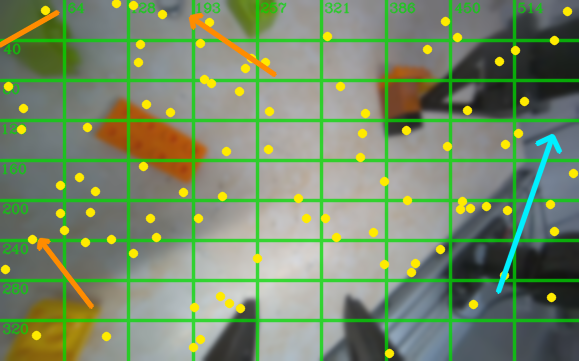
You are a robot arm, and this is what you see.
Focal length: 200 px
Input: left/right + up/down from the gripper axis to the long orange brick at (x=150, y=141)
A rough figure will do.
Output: Left by 107 mm / up by 52 mm
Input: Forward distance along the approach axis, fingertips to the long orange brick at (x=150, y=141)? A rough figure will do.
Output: Approximately 85 mm
